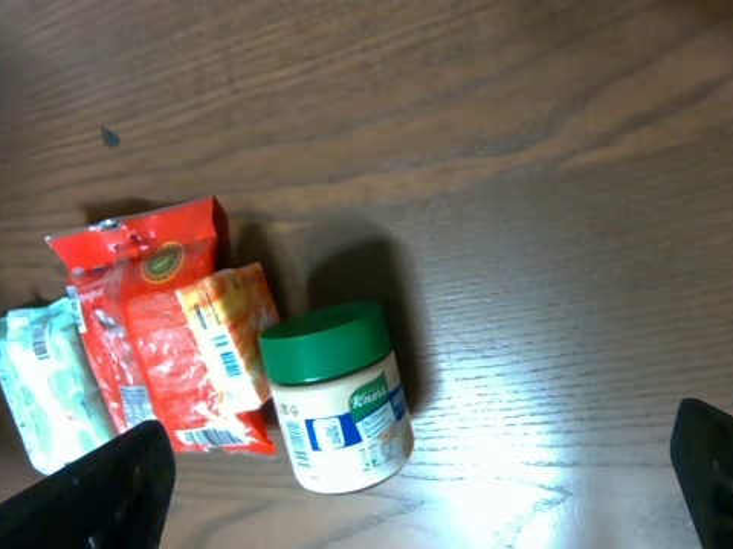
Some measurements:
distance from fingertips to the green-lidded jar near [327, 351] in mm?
About 142 millimeters.
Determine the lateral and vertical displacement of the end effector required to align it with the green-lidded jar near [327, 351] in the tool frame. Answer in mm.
It's 39 millimeters left and 59 millimeters down.
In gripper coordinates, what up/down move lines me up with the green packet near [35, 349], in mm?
The gripper should go 117 millimeters down.
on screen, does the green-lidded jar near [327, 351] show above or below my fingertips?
The green-lidded jar near [327, 351] appears above the fingertips in the 2D image.
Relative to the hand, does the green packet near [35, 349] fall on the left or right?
I'd say left.
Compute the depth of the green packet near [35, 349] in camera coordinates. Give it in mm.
It's about 336 millimeters away.
